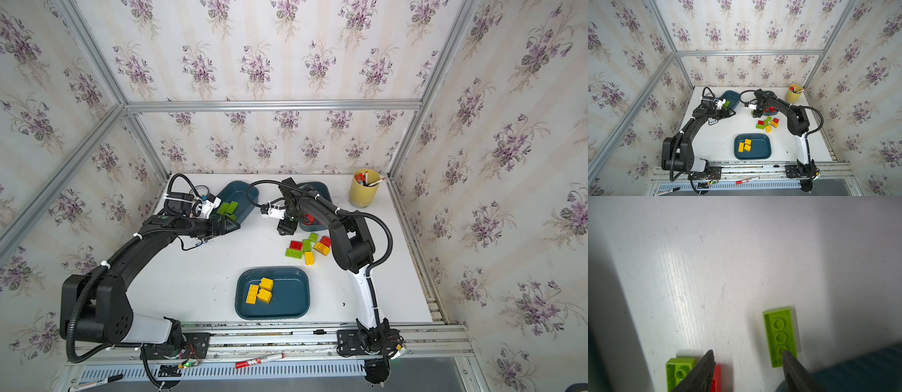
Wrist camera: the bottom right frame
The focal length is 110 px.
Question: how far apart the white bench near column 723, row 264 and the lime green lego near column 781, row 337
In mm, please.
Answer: About 107 millimeters, straight-line.

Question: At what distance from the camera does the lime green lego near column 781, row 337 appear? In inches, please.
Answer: Estimated at 5.2 inches.

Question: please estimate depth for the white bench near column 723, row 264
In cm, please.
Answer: Depth: 13.3 centimeters.

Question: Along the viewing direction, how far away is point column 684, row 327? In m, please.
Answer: The camera is 0.141 meters from point column 684, row 327.

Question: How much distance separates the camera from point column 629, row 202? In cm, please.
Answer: Estimated at 12.7 centimeters.

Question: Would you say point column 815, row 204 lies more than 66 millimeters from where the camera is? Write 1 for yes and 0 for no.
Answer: 1

